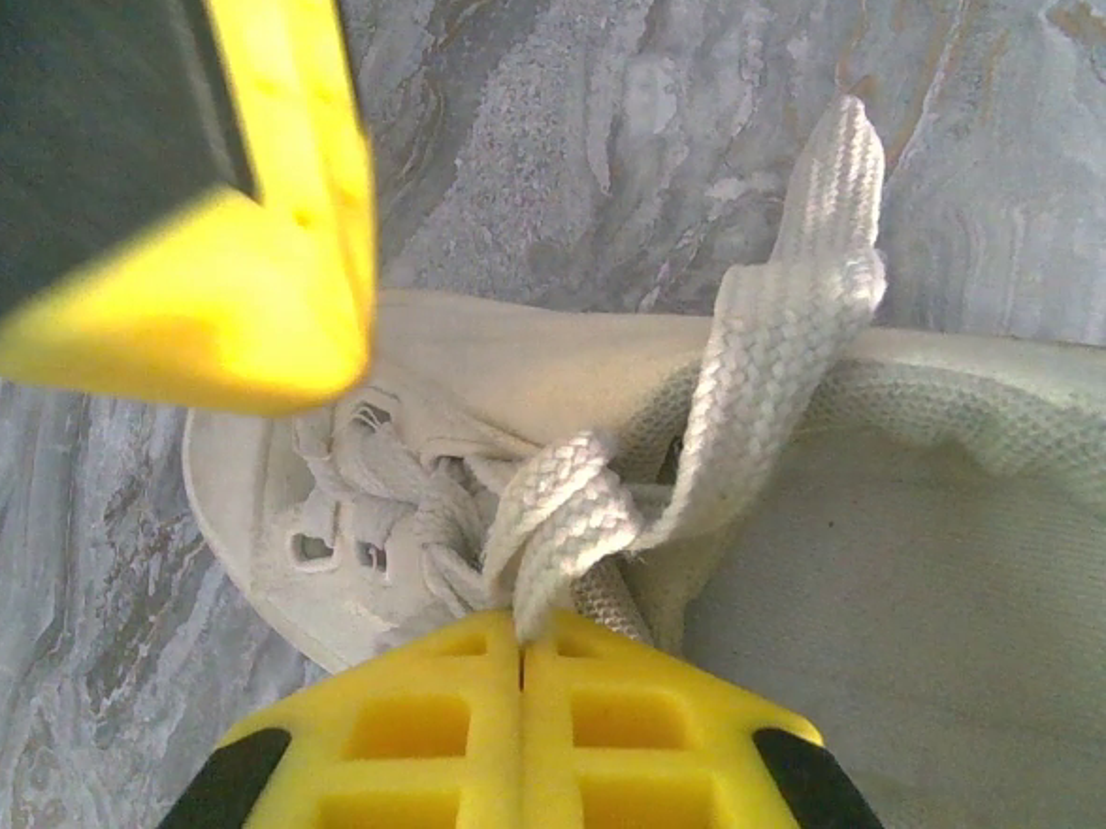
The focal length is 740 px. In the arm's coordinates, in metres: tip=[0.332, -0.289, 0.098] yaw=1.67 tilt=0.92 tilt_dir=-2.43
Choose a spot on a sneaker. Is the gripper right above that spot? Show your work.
Sneaker: pixel (513, 447)
Where the gripper would land: (693, 632)
Gap right in the picture ≈ -0.005 m
Gap up in the picture ≈ 0.028 m
Picture right, in the arm's axes = (cos(yaw), sin(yaw)) = (cos(1.67), sin(1.67)) = (-0.099, 0.995)
Picture up, in the arm's axes = (-sin(yaw), cos(yaw)) = (-0.995, -0.099)
Move = gap right × picture right + gap up × picture up = -0.005 × (-0.099, 0.995) + 0.028 × (-0.995, -0.099) = (-0.027, -0.008) m
Goal = tip + move = (0.332, -0.289) + (-0.027, -0.008) = (0.305, -0.297) m
Distance to move = √((-0.027)² + (-0.008)²) = 0.028 m
Lined up (within 0.02 m)? 0.028 ≥ 0.02, so no
